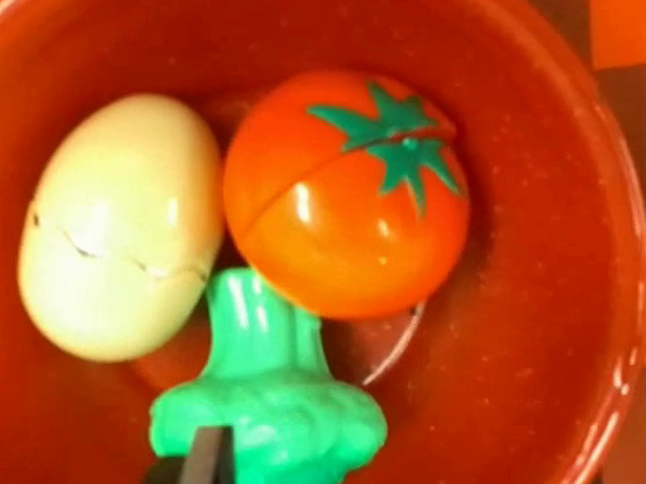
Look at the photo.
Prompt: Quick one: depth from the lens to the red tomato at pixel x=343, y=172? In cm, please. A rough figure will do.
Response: 19 cm

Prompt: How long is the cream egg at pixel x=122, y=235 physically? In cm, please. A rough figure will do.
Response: 6 cm

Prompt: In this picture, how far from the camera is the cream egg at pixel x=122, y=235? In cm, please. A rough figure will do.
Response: 20 cm

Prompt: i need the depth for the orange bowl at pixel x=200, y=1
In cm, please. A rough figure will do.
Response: 20 cm

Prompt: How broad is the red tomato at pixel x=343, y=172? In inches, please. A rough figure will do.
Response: 2 in

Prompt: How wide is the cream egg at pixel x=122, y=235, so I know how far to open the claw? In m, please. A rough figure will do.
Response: 0.04 m

